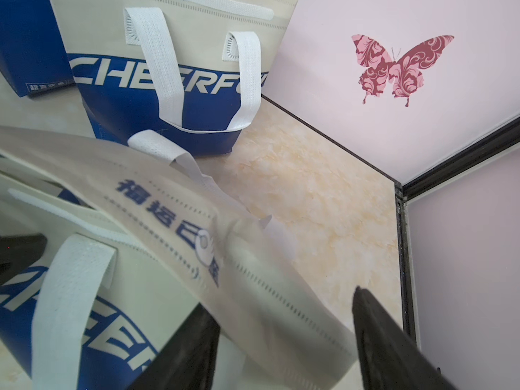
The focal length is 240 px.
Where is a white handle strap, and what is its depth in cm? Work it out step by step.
Location: (75, 280)
Endpoints: (36, 305), (86, 322)
Size in the image = sqrt((86 - 36)**2 + (322 - 305)**2) = 53 px
Actual size ~ 2.6 cm
Depth = focal length * actual size / size in the image = 240 * 2.6 / 53 = 11.8 cm
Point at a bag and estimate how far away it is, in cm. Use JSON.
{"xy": [172, 34], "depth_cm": 22.2}
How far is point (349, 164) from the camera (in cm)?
59.5
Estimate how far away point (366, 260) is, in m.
0.466
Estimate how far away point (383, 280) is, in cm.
46.1
